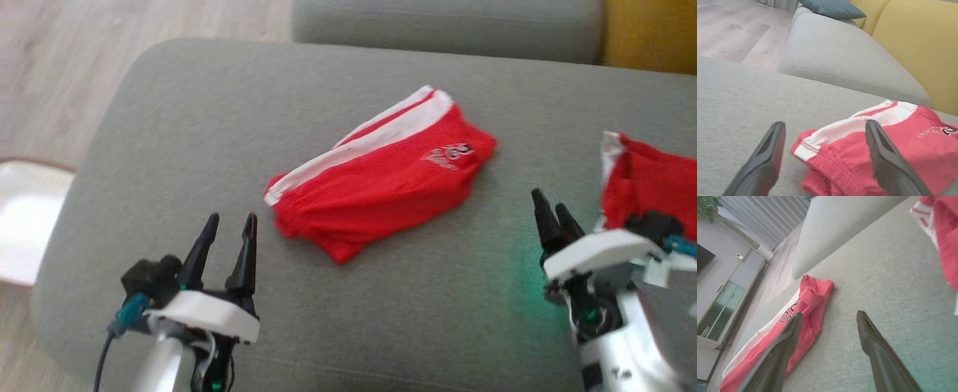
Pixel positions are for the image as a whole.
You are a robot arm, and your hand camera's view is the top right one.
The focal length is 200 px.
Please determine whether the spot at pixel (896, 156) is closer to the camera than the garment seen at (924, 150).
yes
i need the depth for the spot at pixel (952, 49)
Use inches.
around 30.7 inches
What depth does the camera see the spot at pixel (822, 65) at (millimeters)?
around 661 millimeters
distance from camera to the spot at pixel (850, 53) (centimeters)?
around 79.4 centimeters
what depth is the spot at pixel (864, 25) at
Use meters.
around 1.860 meters
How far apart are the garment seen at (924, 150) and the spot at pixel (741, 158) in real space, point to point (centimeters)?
around 21.1 centimeters
